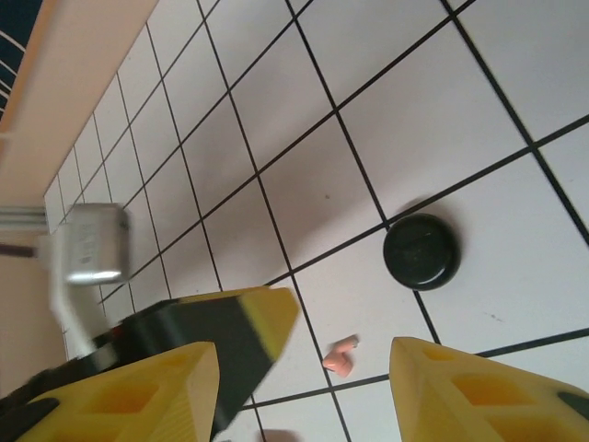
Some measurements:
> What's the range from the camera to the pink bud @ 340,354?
~27.9 centimetres
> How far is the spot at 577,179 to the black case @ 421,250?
~8.8 centimetres
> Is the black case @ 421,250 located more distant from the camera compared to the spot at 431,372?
Yes
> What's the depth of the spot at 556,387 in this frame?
~6.3 centimetres
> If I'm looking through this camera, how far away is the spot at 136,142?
~50.8 centimetres
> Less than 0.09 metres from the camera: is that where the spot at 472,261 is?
No
